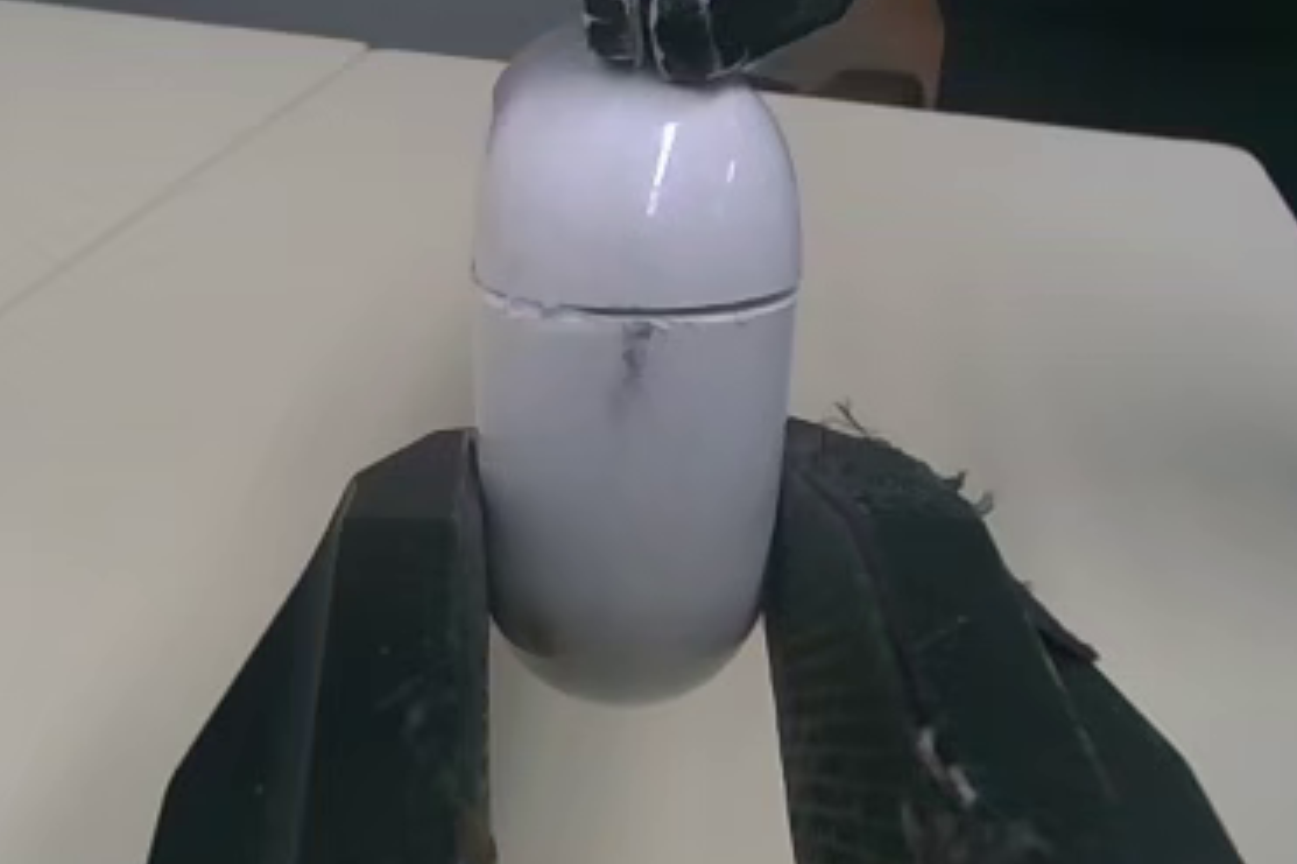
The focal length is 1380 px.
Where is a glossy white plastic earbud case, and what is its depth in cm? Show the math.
Location: (638, 194)
Opposite edges: (596, 694), (654, 77)
Apparent span = √((654 - 596)² + (694 - 77)²) = 620 px
Real span ≈ 3.8 cm
Distance from the camera = focal length × real span / apparent span = 1380 × 3.8 / 620 = 8.5 cm
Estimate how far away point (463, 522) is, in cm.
8.0
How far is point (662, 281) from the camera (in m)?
0.08
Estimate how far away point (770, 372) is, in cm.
8.1
